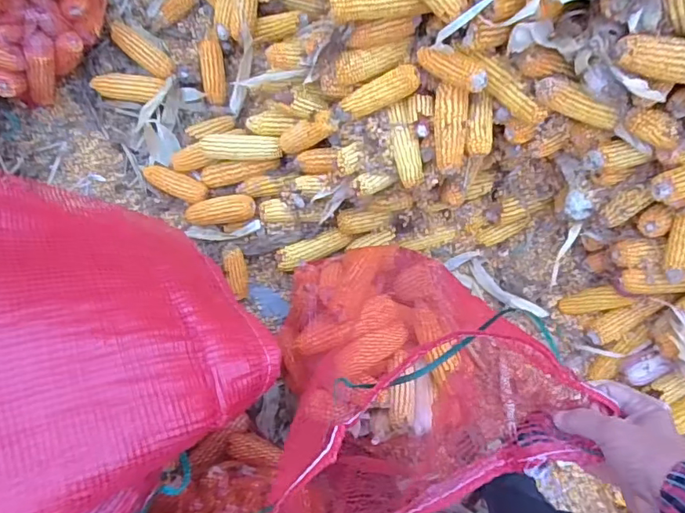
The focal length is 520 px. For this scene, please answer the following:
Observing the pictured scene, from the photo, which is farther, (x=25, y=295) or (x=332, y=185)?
(x=332, y=185)

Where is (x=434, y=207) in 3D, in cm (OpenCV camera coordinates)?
(18.0, -9.6, 103.7)

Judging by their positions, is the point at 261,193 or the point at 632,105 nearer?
the point at 632,105

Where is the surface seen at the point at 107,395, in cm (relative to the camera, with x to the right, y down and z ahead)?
(-22.7, 13.4, 48.6)

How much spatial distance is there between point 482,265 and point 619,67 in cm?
45.7

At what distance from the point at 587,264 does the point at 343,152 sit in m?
0.54

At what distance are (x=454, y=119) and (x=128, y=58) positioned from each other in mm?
653

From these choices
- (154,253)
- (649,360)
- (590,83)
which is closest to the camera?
(154,253)

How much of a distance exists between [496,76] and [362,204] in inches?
12.43

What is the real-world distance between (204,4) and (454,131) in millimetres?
559

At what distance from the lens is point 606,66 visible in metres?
0.72

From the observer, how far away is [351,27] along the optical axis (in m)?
0.80

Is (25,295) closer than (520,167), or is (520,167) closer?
(25,295)

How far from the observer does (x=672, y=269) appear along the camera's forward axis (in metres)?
0.90

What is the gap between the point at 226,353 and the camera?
573 mm

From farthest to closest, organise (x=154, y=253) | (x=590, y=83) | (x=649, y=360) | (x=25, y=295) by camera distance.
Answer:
(x=649, y=360), (x=590, y=83), (x=154, y=253), (x=25, y=295)

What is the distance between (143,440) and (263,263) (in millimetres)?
625

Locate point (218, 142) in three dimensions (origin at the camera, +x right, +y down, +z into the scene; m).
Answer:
(-0.234, -0.212, 0.982)

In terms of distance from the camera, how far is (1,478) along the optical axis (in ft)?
1.38

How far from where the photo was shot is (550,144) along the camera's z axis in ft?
2.98

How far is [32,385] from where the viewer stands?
1.526 feet

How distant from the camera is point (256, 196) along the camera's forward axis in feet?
3.36

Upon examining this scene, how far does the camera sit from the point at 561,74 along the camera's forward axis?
2.611ft
